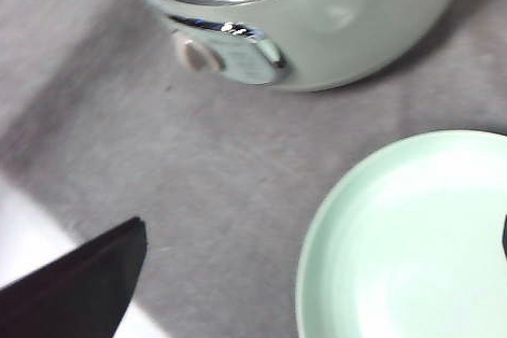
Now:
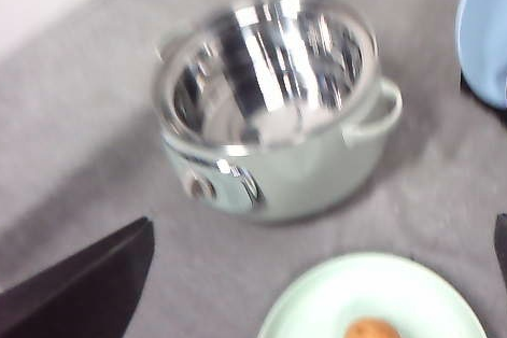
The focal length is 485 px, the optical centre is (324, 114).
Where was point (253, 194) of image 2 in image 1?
[274, 58]
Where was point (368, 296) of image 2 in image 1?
[450, 184]
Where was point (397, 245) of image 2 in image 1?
[491, 112]
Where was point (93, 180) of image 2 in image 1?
[98, 53]
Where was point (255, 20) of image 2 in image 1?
out of view
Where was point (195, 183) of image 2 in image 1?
[194, 54]
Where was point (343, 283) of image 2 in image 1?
[414, 168]
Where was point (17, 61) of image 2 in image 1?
out of view
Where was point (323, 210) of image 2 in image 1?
[381, 69]
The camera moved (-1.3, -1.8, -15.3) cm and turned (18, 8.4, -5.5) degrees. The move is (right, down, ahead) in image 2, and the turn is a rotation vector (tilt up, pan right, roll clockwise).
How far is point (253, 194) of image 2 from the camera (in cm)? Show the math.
In image 1: (274, 58)
Lens distortion: small
With the camera's turn undone = (274, 58) rotated by (-18, -8.4, 5.5) degrees = (197, 204)
Parallax in x = 197 - 253 = -56 px
Pixels from centre = 197 - 324 = -127 px
Depth = (focal length · move right - pixels from centre · move ahead) / parallax = (485 · (-1.3) - (-127) · (-15.3)) / (-56) = (-630.5 - 1943.1) / (-56) = -2573.6 / (-56) = 46.0 cm
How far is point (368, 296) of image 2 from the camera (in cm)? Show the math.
In image 1: (450, 184)
Lens distortion: small
With the camera's turn undone = (450, 184) rotated by (-18, -8.4, 5.5) degrees = (370, 358)
Parallax in y = 358 - 296 = 62 px
Pixels from centre = 358 - 114 = 244 px
Depth = (focal length · move down - pixels from centre · move ahead) / parallax = (485 · (-1.8) - 244 · (-15.3)) / 62 = (-873 - (-3733.2)) / 62 = 2860.2 / 62 = 46.1 cm
